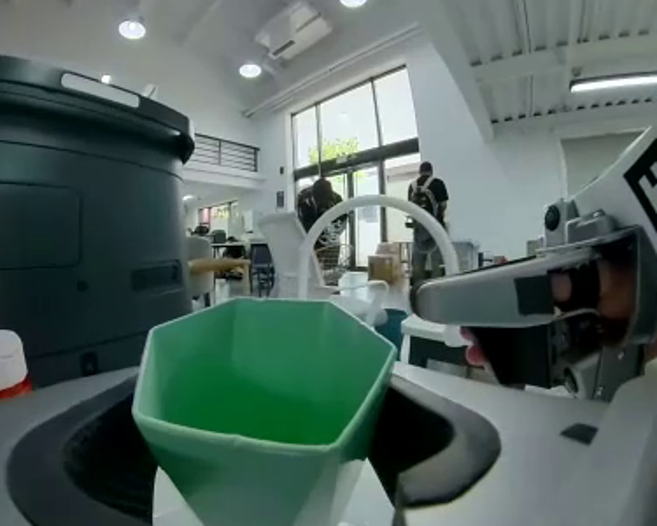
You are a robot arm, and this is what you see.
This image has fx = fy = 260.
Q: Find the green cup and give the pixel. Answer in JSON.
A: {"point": [261, 402]}
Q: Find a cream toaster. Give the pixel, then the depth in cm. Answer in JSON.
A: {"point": null, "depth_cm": null}
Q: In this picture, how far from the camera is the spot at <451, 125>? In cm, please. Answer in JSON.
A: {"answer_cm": 427}
